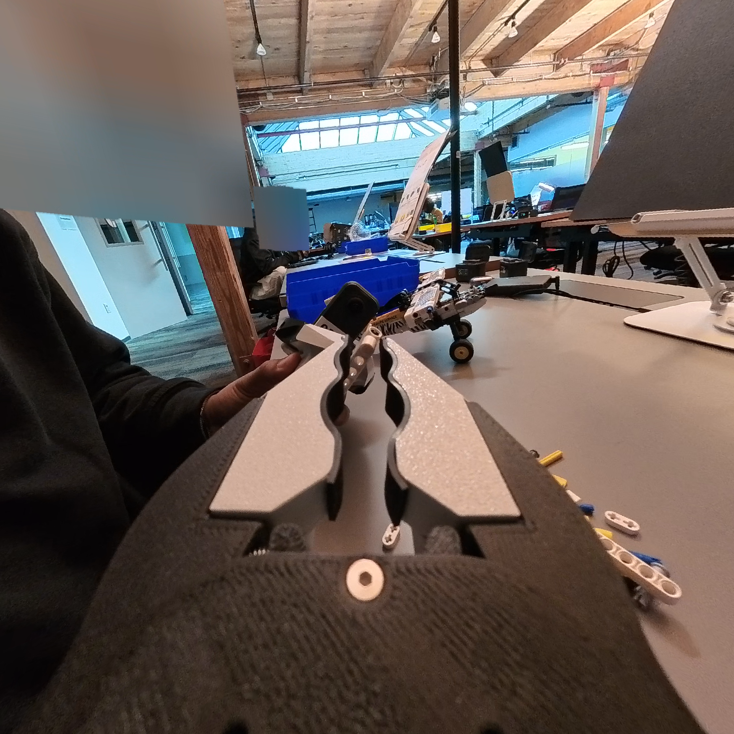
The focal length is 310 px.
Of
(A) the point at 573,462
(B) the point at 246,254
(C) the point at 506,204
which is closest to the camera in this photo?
(A) the point at 573,462

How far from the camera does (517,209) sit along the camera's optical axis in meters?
2.729

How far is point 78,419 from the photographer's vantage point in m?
0.265

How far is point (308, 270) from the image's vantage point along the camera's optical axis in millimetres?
791

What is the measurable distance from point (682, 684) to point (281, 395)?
188 mm

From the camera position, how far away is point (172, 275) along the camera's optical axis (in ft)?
15.321

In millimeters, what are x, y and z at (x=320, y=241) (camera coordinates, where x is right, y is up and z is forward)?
(-529, 1414, 3477)

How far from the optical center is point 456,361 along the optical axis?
400 mm

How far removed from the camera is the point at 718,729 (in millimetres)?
107

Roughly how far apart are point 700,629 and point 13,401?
0.408 metres

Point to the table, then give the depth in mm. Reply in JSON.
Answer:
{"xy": [556, 417], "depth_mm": 275}

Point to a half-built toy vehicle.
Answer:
(432, 314)

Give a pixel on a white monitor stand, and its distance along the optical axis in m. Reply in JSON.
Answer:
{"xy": [683, 317], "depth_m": 0.425}

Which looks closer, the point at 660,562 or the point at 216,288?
the point at 660,562

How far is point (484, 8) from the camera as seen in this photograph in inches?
157.59

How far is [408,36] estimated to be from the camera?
14.365ft

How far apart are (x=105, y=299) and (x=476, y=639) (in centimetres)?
489.4

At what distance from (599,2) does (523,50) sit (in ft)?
3.137

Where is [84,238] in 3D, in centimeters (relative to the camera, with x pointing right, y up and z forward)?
(-330.3, 150.5, 360.2)

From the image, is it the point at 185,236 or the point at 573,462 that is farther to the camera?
the point at 185,236
